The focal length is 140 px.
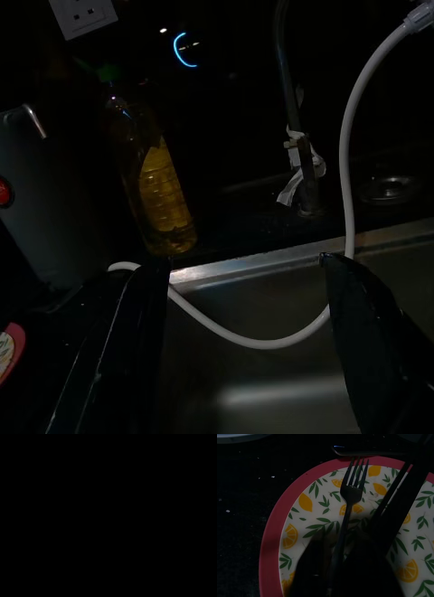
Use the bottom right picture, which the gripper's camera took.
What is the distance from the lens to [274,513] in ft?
0.405

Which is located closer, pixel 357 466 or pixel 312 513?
pixel 312 513

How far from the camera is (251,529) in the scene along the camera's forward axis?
125mm

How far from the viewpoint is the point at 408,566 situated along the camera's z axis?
0.379 feet

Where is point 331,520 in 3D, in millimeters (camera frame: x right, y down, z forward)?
(4, 5, 130)

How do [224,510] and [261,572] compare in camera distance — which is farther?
[224,510]

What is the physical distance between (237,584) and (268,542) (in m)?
0.038

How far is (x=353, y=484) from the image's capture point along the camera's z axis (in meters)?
0.150

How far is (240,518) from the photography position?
129 millimetres

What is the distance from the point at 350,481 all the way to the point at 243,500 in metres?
0.113

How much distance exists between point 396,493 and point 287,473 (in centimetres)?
11.9

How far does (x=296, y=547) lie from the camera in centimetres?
11.4

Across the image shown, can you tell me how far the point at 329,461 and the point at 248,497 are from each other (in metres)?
0.098

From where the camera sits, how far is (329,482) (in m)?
0.148

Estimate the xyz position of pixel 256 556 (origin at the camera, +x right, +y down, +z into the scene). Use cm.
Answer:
(-5.9, 3.4, 11.4)

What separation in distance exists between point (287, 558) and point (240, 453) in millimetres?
146

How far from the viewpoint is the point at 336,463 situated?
162mm

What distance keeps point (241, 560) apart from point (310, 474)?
0.105 meters

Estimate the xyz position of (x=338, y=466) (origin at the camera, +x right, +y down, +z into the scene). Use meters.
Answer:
(0.014, -0.057, 0.160)

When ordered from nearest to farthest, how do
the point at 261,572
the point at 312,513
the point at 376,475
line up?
the point at 261,572, the point at 312,513, the point at 376,475

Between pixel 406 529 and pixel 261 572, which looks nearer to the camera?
pixel 261 572

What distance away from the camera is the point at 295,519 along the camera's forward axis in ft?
0.408

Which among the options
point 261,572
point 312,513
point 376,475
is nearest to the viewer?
point 261,572
